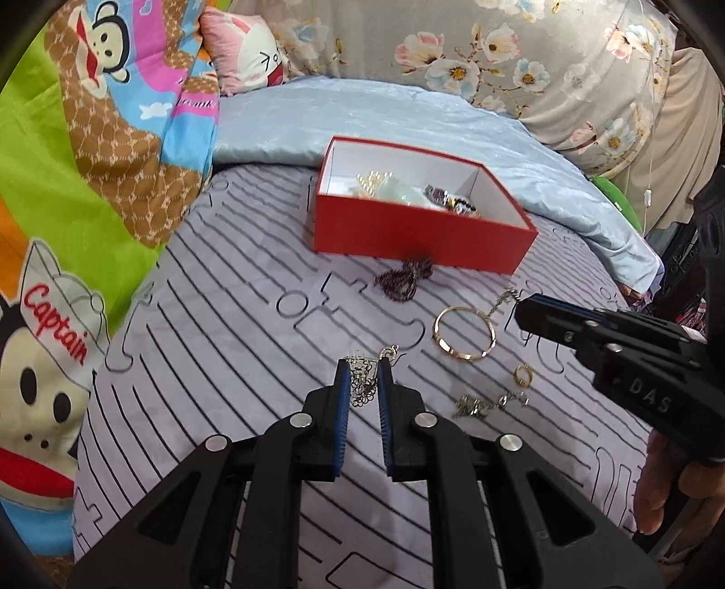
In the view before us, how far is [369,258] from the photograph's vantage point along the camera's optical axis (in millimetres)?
273

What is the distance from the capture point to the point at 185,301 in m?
0.202

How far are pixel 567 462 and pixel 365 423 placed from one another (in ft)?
0.588

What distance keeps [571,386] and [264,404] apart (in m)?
0.272

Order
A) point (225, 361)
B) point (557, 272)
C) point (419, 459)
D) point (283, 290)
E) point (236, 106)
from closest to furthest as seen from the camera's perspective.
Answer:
point (419, 459), point (225, 361), point (283, 290), point (557, 272), point (236, 106)

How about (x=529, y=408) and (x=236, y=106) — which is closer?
(x=529, y=408)

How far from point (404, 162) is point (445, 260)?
183 millimetres

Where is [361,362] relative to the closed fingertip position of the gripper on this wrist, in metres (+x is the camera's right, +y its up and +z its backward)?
(0.000, 0.001, -0.003)

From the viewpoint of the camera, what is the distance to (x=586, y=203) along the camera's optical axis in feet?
1.719

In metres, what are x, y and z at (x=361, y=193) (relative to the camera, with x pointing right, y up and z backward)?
(-0.002, 0.125, -0.330)

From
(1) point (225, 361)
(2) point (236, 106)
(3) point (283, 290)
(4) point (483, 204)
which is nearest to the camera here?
(1) point (225, 361)

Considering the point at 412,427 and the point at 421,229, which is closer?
the point at 412,427

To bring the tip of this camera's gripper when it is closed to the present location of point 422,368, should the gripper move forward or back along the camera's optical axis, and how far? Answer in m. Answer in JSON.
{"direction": "forward", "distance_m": 0.072}

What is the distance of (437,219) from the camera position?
23.8 cm

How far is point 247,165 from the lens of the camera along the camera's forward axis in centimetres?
37.6

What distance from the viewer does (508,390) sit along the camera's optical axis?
19.8 centimetres

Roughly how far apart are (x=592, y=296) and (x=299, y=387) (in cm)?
39.6

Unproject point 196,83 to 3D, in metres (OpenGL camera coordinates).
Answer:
(-0.390, 0.495, -0.424)

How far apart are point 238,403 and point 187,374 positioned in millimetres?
45

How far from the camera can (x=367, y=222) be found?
0.242m

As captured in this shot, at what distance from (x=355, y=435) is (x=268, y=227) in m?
0.222

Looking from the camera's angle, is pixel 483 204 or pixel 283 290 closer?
pixel 283 290

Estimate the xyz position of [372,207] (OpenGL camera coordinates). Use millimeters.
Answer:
(9, 74, -230)

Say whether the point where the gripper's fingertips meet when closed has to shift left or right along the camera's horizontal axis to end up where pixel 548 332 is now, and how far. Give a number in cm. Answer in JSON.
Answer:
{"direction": "right", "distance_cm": 9.7}

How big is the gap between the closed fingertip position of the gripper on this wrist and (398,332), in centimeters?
9.5

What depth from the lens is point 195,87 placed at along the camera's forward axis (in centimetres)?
41.4

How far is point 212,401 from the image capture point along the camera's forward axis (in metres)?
0.157
